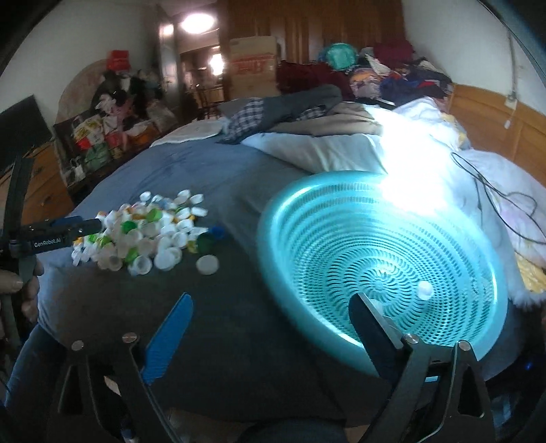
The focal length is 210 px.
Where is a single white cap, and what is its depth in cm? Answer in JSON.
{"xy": [207, 264], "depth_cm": 32.8}
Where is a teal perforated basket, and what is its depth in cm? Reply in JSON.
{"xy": [341, 204], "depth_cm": 37.9}
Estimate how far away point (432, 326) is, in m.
0.223
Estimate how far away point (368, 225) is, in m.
0.387
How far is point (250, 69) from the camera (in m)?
1.415
